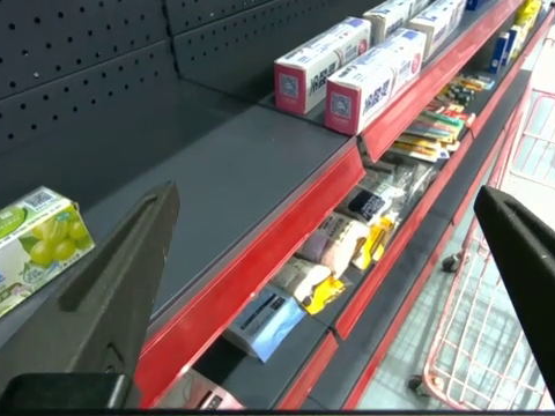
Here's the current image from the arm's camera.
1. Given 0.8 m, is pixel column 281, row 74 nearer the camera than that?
yes
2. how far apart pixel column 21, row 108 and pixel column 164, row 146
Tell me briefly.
Approximately 0.166 m.
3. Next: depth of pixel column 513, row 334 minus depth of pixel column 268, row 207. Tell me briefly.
0.823 m more distance.
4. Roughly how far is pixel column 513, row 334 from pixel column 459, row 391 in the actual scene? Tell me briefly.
Just about 0.293 m.
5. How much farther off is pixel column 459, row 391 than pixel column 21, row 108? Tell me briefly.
Looks like 0.590 m.
